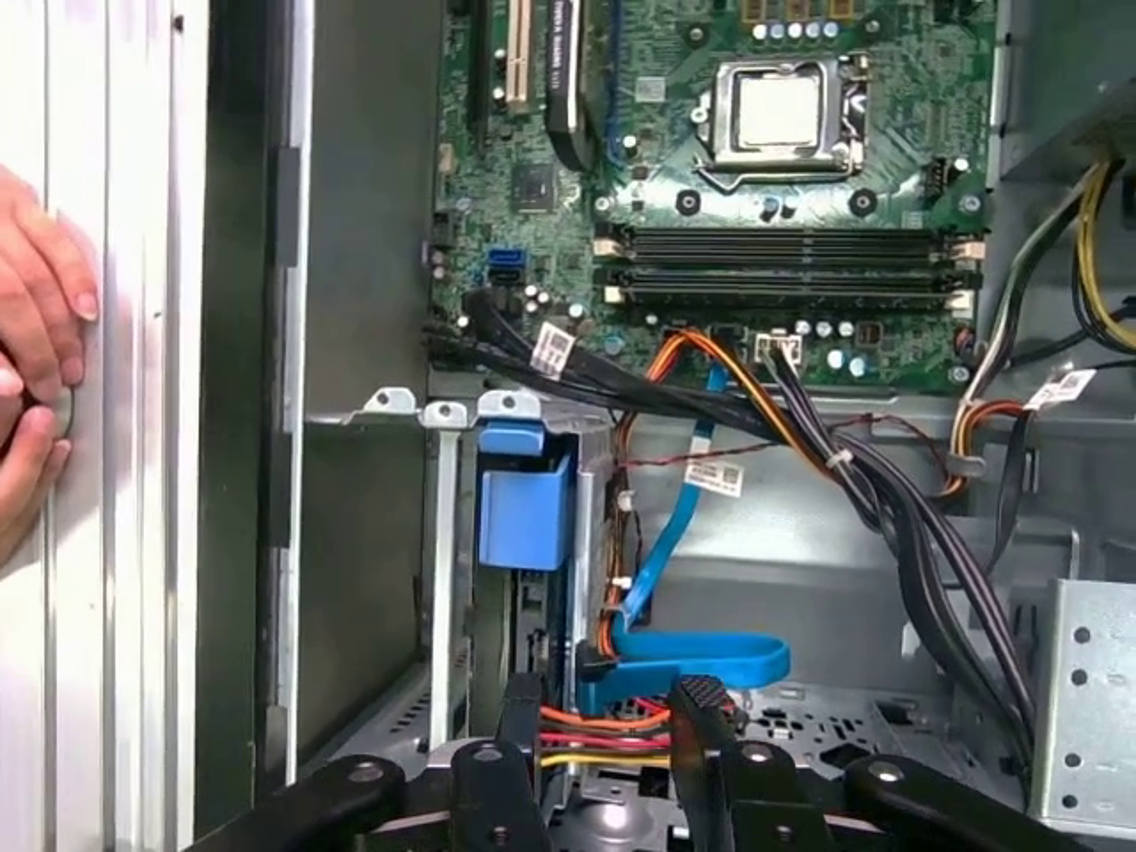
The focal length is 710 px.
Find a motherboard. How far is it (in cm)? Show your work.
Pixel: (755, 173)
Opposite edges: (437, 174), (987, 198)
Size in the image = √((987 − 437)² + (198 − 174)²) = 551 px
Physical size ≈ 24.6 cm
Distance from the camera = focal length × physical size / size in the image = 710 × 24.6 / 551 = 31.7 cm
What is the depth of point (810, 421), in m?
0.261
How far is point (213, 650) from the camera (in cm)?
19.0
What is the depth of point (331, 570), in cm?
25.0
